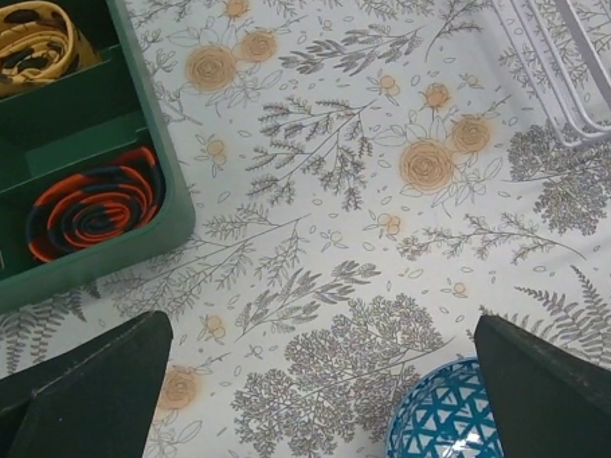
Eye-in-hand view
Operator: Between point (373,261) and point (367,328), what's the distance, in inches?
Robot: 1.9 in
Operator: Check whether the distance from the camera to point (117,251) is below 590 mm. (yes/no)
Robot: yes
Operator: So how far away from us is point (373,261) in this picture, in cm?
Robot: 37.5 cm
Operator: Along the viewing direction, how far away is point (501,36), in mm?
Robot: 407 mm
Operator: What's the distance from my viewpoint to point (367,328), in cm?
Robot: 36.5 cm
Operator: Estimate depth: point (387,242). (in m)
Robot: 0.377 m
